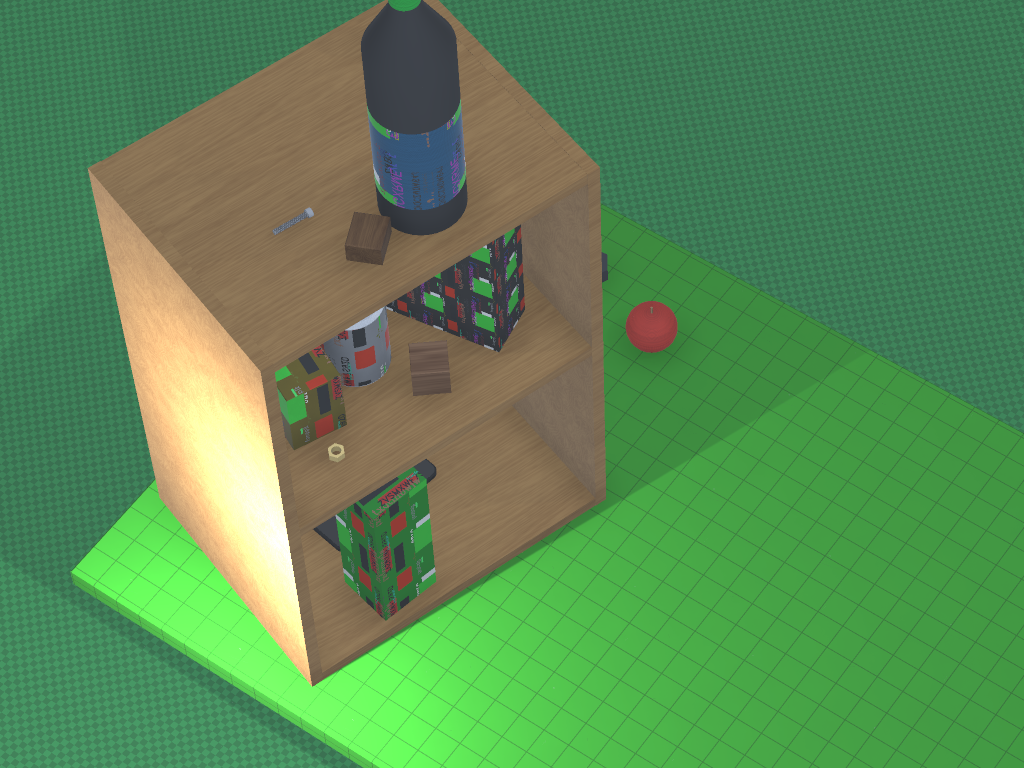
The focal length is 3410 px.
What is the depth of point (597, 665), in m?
3.70
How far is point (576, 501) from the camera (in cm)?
380.4
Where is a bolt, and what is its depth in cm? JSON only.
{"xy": [295, 220], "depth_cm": 329.6}
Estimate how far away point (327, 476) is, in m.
3.48
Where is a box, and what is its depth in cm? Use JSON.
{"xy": [389, 544], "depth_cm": 361.4}
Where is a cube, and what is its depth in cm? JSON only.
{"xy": [429, 368], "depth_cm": 350.8}
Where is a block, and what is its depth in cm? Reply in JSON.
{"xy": [368, 238], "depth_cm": 325.6}
